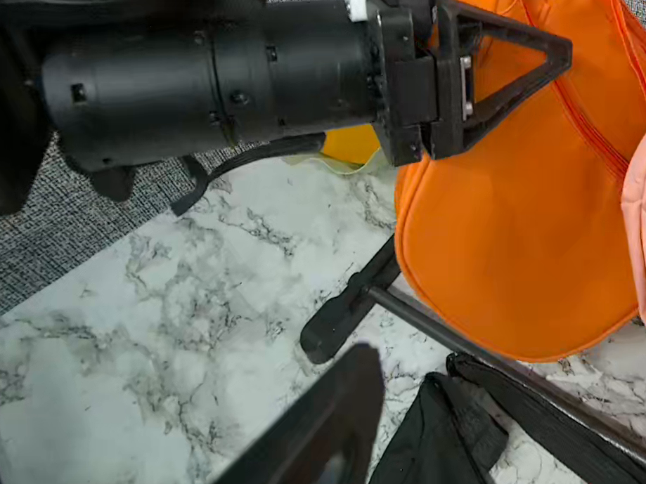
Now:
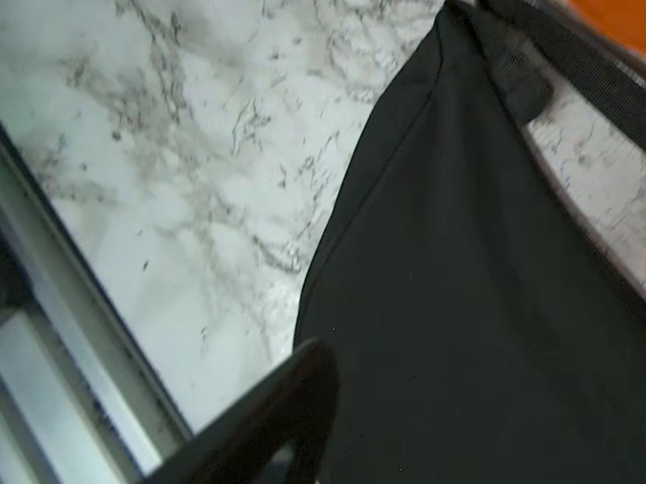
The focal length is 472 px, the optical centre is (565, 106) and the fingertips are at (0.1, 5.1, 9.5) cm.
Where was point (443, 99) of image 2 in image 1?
[424, 459]
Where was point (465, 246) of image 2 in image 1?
out of view
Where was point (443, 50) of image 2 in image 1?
[424, 416]
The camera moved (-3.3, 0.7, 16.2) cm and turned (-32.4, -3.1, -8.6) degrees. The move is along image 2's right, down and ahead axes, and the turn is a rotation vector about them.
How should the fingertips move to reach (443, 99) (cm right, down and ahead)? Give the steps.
In image 1: (424, 459)
Lens distortion: small, but non-square pixels can throw off triangulation
Depth by eye ~ 26.8 cm
Right of the camera = (x - centre x) * depth / focal length = (443 - 565) * 26.8 / 472 = -6.9 cm
Down from the camera = (y - centre y) * depth / focal length = (99 - 106) * 26.8 / 472 = -0.4 cm
Offset = (right, down, depth) - fingertips = (-6.9, -0.4, 26.8) - (0.1, 5.1, 9.5) = (-7.0, -5.5, 17.3) cm
Between the fingers? no
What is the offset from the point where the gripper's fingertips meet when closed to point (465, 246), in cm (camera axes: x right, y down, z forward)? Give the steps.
In image 1: out of view, so can't triangulate
Depth by eye ~ 24.6 cm
Right of the camera ~ -5.2 cm
Down from the camera ~ 6.8 cm
Offset = (right, down, depth) - fingertips = (-5.2, 6.8, 24.6) - (0.1, 5.1, 9.5) = (-5.3, 1.7, 15.1) cm
Between the fingers? no
